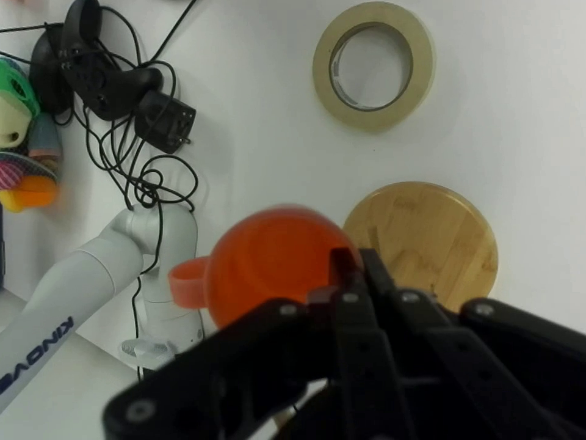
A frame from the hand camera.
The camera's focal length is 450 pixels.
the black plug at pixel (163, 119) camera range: 0.511 m
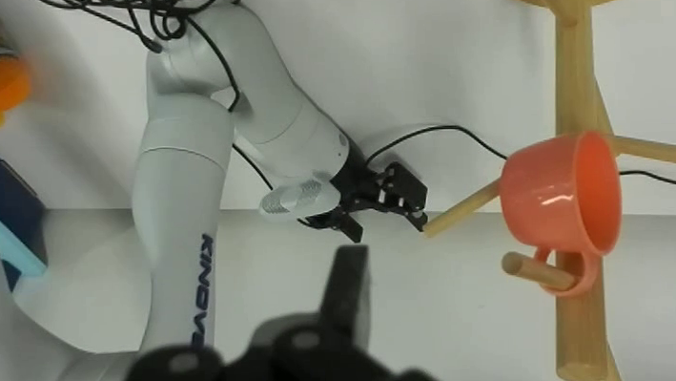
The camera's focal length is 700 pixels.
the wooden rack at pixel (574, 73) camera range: 0.388 m
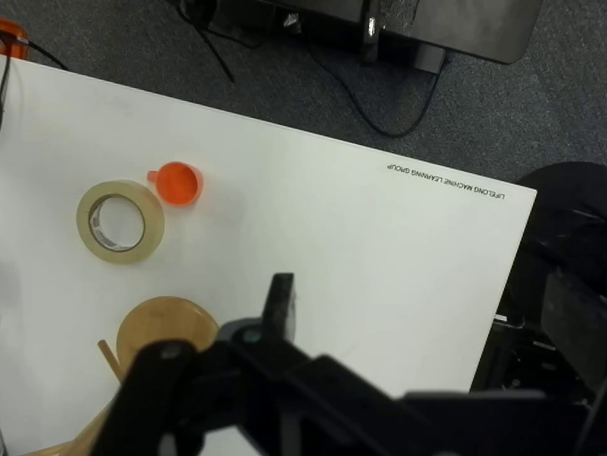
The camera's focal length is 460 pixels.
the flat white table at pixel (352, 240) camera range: 0.634 m
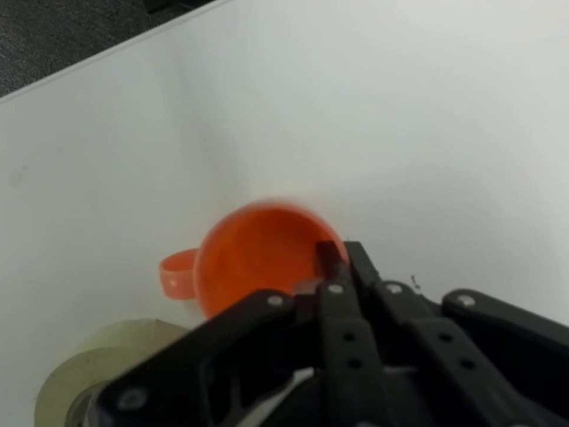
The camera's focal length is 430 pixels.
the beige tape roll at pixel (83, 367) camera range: 0.197 m
